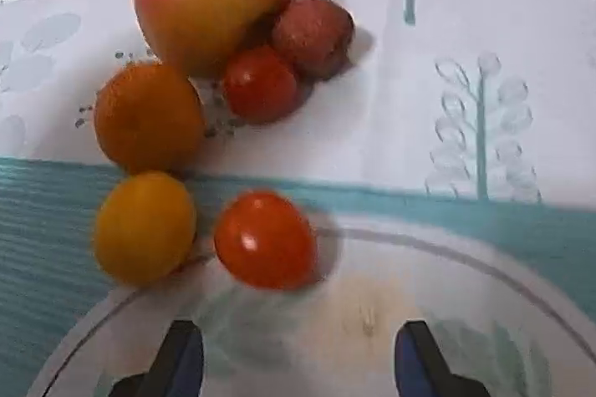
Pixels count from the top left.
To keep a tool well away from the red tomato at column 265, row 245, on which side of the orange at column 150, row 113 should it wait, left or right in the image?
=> left
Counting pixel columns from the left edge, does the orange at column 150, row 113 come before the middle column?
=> yes
